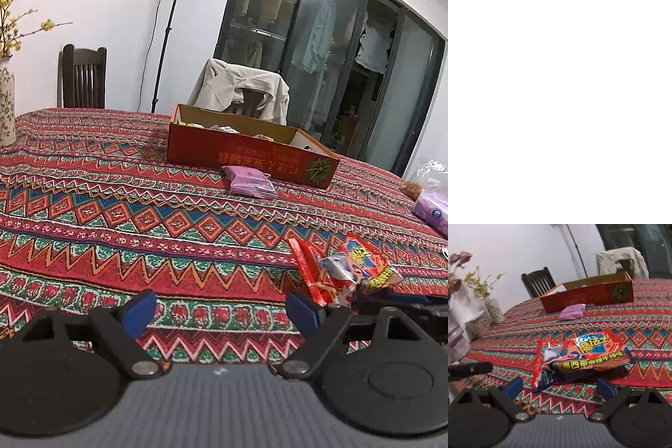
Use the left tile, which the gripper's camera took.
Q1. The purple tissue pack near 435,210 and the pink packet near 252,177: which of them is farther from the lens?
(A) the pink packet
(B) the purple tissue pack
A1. (B)

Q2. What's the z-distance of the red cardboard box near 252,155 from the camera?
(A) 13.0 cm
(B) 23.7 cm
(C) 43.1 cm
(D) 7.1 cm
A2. (C)

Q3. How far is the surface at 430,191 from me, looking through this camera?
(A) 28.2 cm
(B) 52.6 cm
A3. (B)

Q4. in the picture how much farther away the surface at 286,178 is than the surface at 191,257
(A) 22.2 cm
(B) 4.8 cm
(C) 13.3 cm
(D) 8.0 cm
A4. (A)

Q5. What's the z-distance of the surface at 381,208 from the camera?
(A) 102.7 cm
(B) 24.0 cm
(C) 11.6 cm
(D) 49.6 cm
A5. (D)

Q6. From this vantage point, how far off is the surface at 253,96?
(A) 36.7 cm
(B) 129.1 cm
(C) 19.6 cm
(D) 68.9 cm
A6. (B)

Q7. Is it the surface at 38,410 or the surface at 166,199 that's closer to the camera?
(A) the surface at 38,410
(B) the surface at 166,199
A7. (A)

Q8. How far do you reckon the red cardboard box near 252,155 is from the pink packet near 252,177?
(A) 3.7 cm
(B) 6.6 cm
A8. (B)

